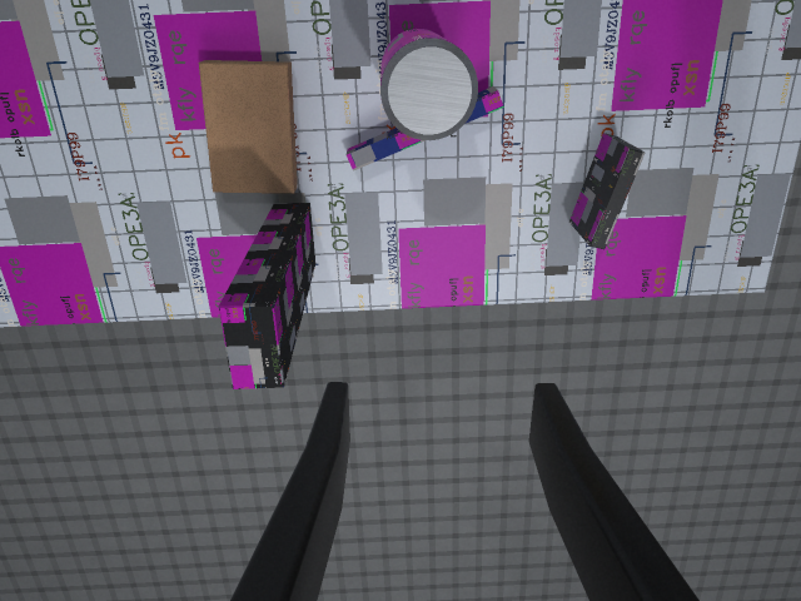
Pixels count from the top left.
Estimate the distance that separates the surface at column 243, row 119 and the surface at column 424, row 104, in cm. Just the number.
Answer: 16.9
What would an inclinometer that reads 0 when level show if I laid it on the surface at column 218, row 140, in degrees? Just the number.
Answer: 0
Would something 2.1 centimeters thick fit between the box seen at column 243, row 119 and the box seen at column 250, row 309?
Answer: Nope
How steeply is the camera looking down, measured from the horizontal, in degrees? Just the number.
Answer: 64
